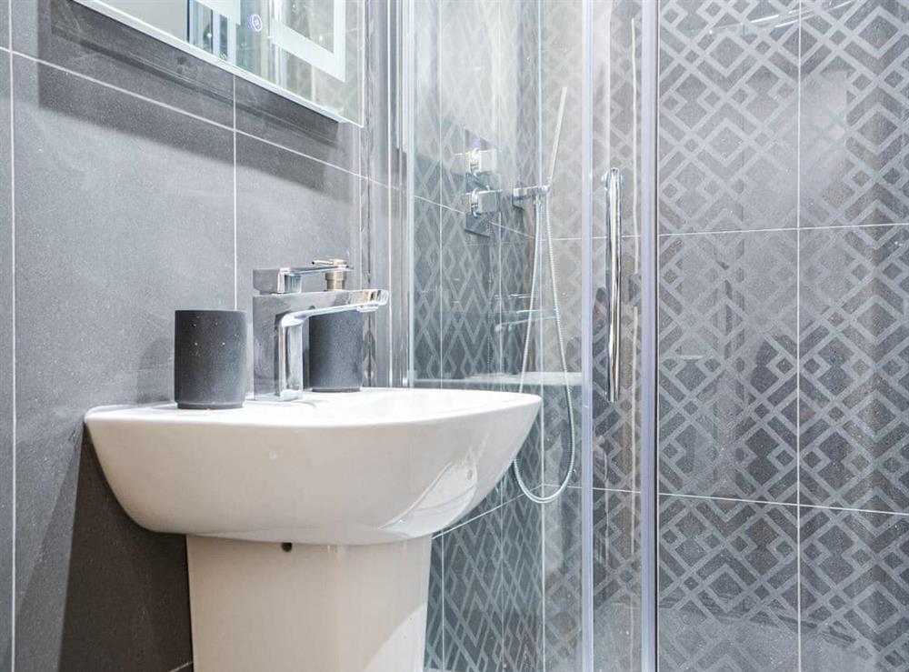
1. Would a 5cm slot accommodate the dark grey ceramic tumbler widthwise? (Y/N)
N
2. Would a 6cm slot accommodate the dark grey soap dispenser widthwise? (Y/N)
N
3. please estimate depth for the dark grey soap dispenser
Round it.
Roughly 164cm
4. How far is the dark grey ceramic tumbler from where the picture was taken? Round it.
Roughly 140cm
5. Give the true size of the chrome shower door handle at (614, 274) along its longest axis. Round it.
Roughly 32cm
